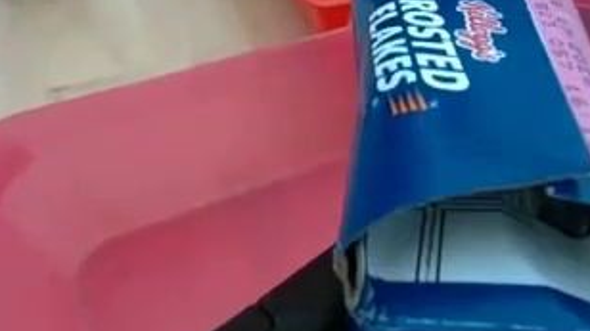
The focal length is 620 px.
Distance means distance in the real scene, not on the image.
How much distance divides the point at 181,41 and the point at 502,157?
274 mm

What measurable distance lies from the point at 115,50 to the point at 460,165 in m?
0.278

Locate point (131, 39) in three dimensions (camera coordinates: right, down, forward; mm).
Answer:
(-78, -62, 321)

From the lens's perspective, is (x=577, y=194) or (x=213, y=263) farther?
(x=213, y=263)

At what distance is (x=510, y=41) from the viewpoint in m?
0.074

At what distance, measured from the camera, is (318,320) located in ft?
0.235

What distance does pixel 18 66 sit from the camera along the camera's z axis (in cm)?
31.2

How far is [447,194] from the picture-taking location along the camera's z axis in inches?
2.42

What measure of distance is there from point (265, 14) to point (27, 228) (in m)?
0.162

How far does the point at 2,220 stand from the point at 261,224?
0.088 metres

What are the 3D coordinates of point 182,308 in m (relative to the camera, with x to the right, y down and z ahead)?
(-0.039, 0.051, 0.236)

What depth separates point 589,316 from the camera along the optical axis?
0.056 m

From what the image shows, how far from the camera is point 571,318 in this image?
0.185 feet

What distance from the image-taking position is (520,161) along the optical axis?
0.202 feet

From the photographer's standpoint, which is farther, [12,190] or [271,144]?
[271,144]

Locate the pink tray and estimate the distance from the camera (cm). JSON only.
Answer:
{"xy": [125, 219], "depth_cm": 25.3}

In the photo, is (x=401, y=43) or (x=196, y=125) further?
(x=196, y=125)

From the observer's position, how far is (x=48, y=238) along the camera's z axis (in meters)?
0.234
